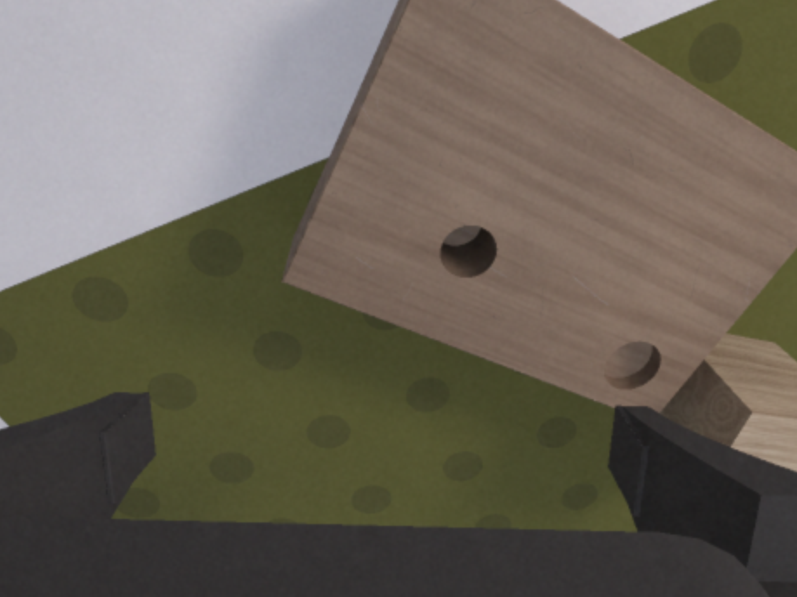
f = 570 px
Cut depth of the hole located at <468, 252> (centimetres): 2.3 cm
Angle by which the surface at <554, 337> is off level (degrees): 0 deg
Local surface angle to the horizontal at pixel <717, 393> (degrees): 90 deg
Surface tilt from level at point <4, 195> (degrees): 0 deg
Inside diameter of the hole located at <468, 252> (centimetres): 1.6 cm
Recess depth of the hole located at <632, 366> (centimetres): 0.7 cm
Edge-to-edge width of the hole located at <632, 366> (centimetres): 1.9 cm
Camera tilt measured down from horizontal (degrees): 61 deg
